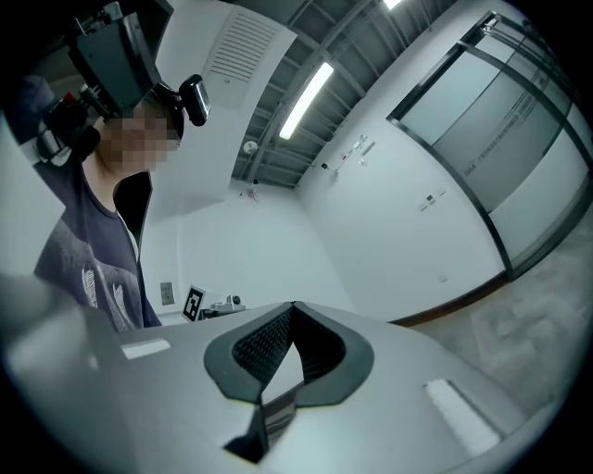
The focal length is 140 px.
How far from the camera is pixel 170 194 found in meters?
1.410

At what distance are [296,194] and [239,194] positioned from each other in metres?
1.433

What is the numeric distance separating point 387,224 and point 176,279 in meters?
2.618

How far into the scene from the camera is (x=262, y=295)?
1562 mm

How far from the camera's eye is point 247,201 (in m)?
2.322

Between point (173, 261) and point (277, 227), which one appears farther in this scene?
point (277, 227)

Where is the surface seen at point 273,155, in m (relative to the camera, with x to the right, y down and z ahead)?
(-0.397, -1.439, 2.402)

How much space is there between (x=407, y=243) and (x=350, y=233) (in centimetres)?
87.8

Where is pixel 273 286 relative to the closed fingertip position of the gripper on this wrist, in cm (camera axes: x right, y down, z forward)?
(-26.4, 62.2, 159.6)

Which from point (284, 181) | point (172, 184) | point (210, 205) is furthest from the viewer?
point (284, 181)

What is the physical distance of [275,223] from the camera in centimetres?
236.5

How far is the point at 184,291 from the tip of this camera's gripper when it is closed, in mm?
1584

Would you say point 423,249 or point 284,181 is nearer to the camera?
point 423,249

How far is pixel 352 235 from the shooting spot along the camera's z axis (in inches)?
86.06

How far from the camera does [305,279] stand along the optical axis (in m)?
2.023

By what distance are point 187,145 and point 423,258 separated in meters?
2.948

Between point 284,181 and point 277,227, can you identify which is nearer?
point 277,227

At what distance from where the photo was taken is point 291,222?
2601 mm

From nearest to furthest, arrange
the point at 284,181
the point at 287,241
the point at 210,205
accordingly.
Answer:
the point at 210,205 < the point at 287,241 < the point at 284,181

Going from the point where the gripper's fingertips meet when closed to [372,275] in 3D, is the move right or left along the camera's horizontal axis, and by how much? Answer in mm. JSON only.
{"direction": "right", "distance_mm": 1174}

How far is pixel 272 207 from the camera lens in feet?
8.434

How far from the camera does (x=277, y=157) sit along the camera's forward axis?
2474 millimetres

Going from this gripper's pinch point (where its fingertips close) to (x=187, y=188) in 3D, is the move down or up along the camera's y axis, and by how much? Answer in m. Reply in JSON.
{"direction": "up", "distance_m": 0.629}

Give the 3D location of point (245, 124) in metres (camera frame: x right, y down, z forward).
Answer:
(-0.535, -1.164, 1.233)

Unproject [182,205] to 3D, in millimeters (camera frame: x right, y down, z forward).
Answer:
(-1531, -386, 1601)

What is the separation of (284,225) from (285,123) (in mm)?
1607

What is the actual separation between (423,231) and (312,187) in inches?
84.82
